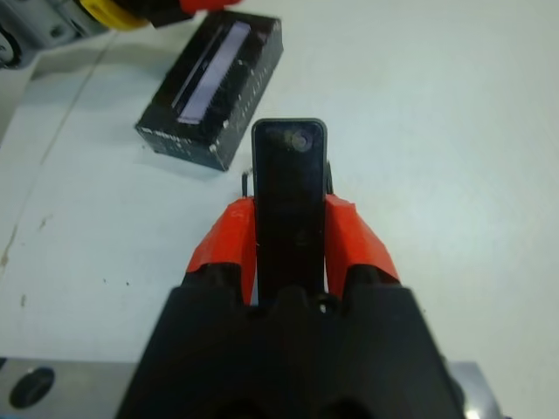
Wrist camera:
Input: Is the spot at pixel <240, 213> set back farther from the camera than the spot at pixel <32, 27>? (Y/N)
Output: N
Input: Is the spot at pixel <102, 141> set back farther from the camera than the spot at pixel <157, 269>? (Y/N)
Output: Y
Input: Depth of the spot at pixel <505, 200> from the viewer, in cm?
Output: 15.9 cm
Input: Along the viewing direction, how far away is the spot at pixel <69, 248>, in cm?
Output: 15.9 cm
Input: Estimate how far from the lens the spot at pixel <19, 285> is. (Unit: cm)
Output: 15.2 cm
